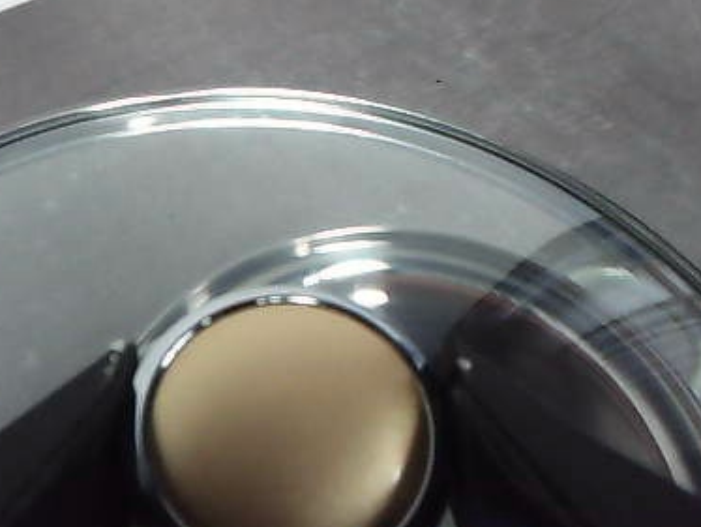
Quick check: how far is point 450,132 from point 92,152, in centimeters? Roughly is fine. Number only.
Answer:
9
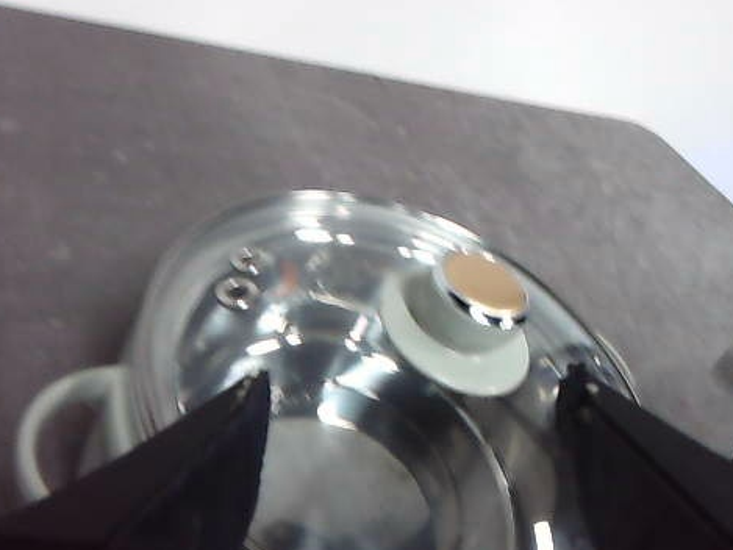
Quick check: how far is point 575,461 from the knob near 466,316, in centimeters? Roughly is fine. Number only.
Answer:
17
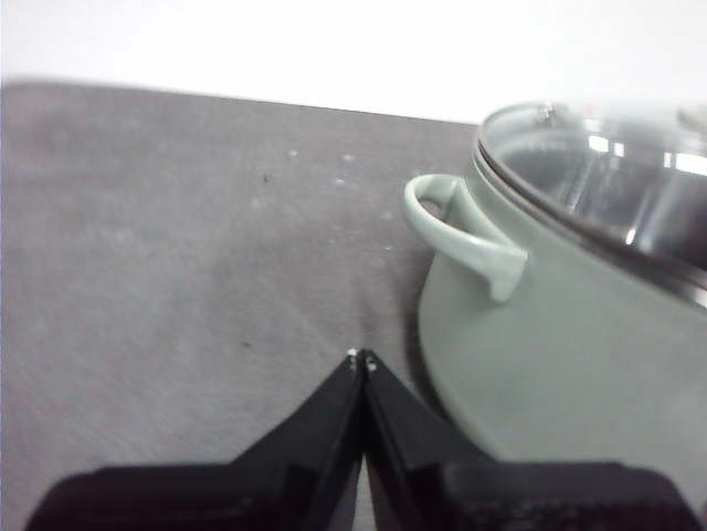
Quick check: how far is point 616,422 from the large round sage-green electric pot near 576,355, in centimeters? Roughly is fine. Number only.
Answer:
3
